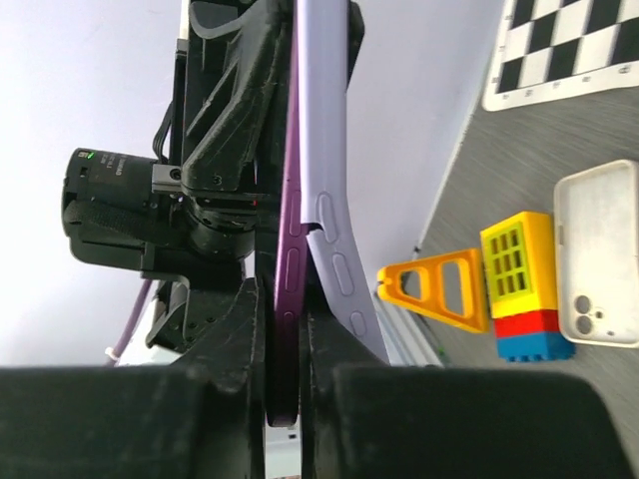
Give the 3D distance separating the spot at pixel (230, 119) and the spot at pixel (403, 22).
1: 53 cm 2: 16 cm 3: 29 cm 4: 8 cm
1: 53 cm
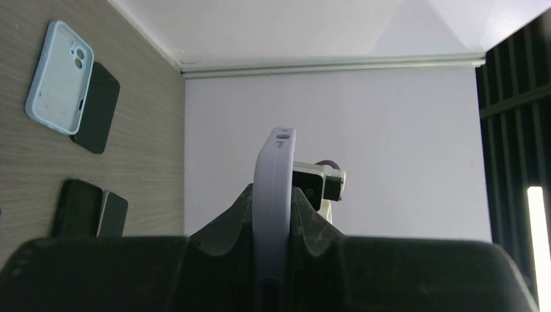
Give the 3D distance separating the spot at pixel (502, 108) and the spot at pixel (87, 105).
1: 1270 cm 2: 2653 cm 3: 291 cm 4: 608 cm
3: 291 cm
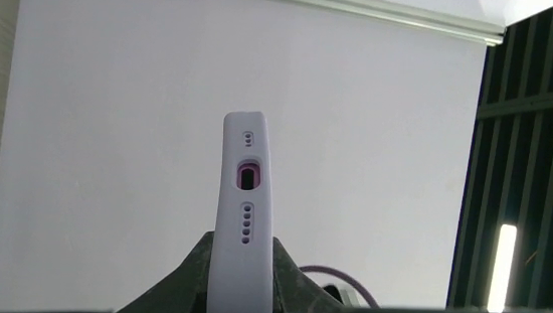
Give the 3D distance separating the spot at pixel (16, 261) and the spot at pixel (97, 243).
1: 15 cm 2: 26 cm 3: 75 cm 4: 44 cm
1: 15 cm
